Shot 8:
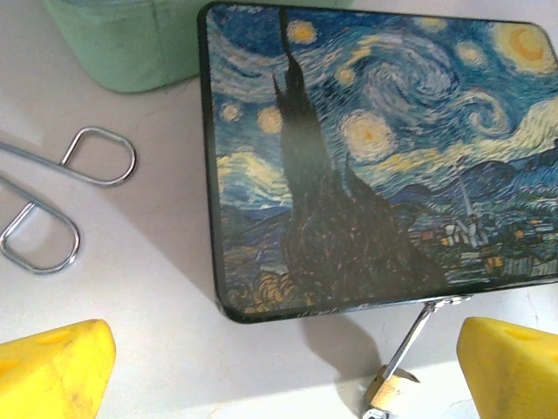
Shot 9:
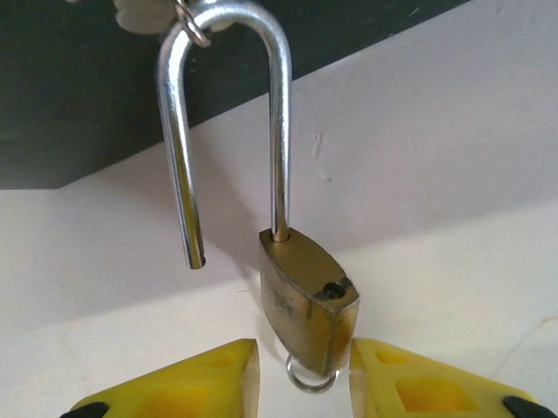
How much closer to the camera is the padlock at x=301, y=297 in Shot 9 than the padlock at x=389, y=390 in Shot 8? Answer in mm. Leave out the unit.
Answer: 131
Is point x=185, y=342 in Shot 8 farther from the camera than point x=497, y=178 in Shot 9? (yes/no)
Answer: Yes
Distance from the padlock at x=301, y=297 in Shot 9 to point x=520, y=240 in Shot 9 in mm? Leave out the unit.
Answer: 54
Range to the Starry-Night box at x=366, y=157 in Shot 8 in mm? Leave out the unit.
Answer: 186
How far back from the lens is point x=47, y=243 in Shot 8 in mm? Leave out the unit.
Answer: 222
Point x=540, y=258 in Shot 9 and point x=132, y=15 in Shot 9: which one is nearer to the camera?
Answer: point x=132, y=15 in Shot 9
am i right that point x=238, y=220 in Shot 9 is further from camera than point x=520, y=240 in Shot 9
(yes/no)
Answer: Yes
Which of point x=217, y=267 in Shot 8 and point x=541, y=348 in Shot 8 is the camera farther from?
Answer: point x=217, y=267 in Shot 8
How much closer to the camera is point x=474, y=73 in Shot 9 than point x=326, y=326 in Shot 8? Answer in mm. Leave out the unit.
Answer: 146
